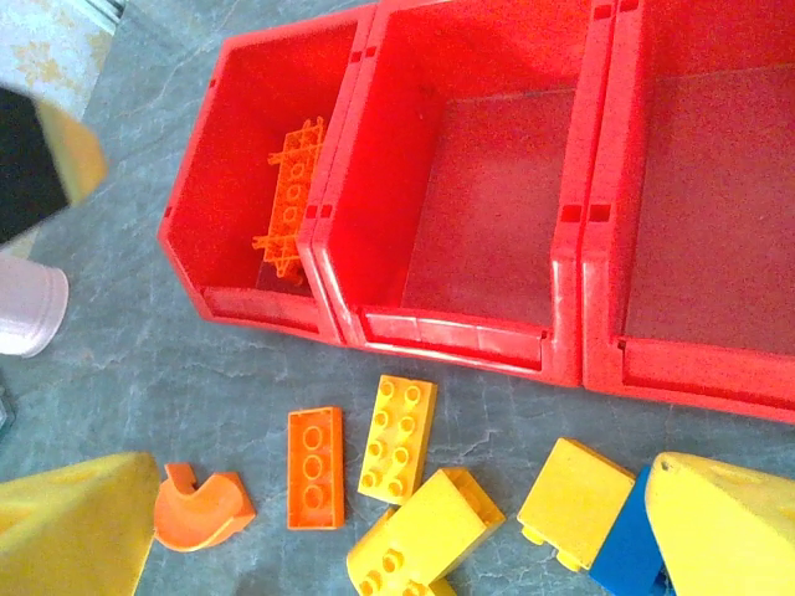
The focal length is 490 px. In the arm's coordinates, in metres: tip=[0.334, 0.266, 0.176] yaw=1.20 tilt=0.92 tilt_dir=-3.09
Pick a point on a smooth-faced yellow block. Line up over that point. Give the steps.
Smooth-faced yellow block: at (578, 496)
Spot straight below the gripper: (551, 473)
Offset right in the picture: about 0.010 m
Offset up in the picture: about -0.008 m
Picture right, in the arm's axes = (cos(yaw), sin(yaw)) = (cos(1.20), sin(1.20)) = (0.362, 0.932)
Picture up, in the arm's axes = (-sin(yaw), cos(yaw)) = (-0.932, 0.362)
Move = offset right * picture right + offset up * picture up = 0.010 * (0.362, 0.932) + (-0.008) * (-0.932, 0.362) = (0.011, 0.006) m
Target = tip + move = (0.334, 0.266) + (0.011, 0.006) = (0.345, 0.272) m
Length of the move = sqrt(0.011^2 + 0.006^2) = 0.013 m
Lined up already (within 0.02 m)? 0.013 < 0.02, so yes
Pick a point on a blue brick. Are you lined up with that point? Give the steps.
Blue brick: at (627, 564)
Spot straight below the gripper: (551, 473)
Offset right in the picture: about 0.024 m
Offset up in the picture: about -0.031 m
Picture right, in the arm's axes = (cos(yaw), sin(yaw)) = (cos(1.20), sin(1.20)) = (0.362, 0.932)
Picture up, in the arm's axes = (-sin(yaw), cos(yaw)) = (-0.932, 0.362)
Move = offset right * picture right + offset up * picture up = 0.024 * (0.362, 0.932) + (-0.031) * (-0.932, 0.362) = (0.038, 0.011) m
Target = tip + move = (0.334, 0.266) + (0.038, 0.011) = (0.372, 0.277) m
Length of the move = sqrt(0.038^2 + 0.011^2) = 0.040 m
Lined up (within 0.02 m)? 0.040 >= 0.02, so no
